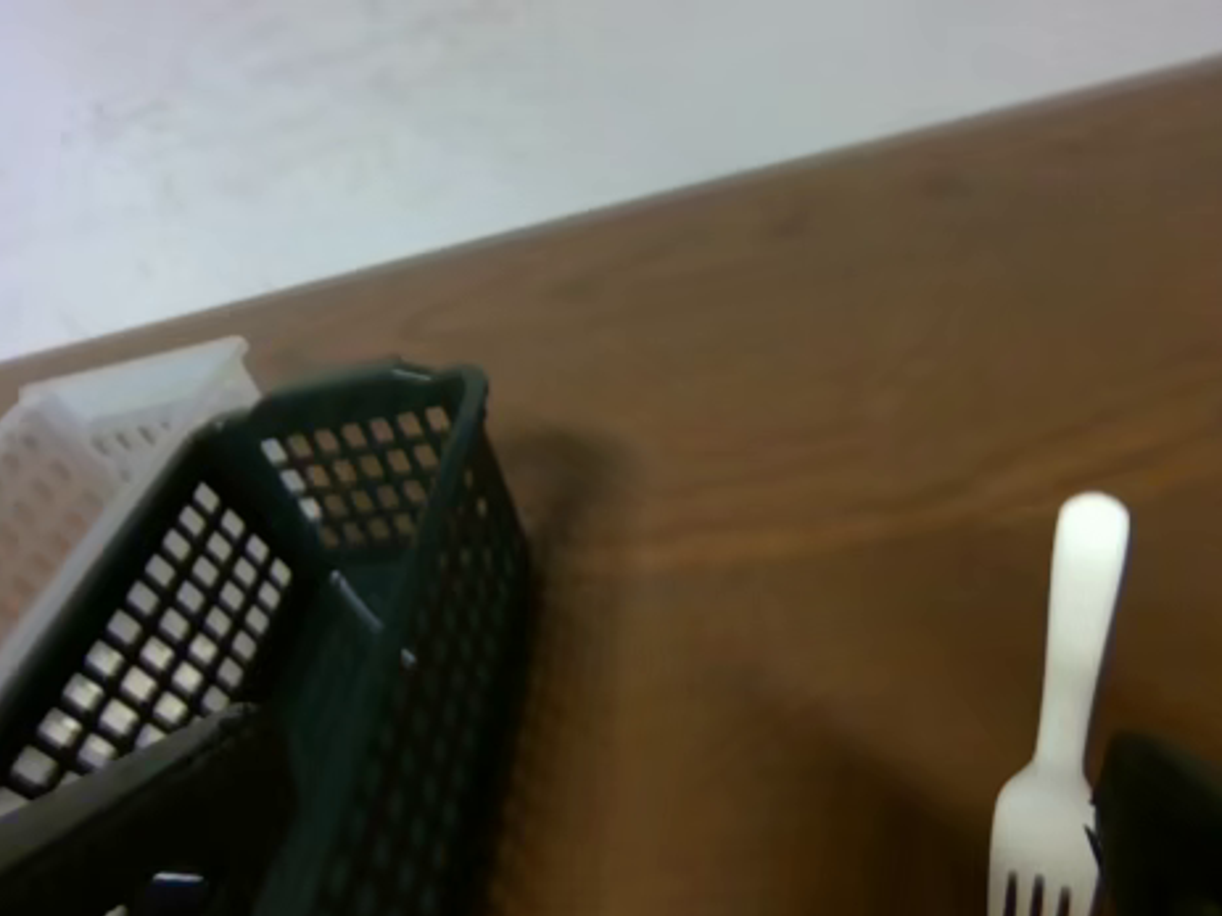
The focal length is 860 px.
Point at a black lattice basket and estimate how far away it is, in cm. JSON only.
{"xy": [304, 589], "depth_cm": 36.2}
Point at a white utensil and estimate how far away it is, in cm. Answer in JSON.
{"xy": [1043, 869], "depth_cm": 21.9}
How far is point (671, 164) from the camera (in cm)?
57.0
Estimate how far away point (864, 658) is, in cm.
28.0
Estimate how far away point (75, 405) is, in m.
0.38
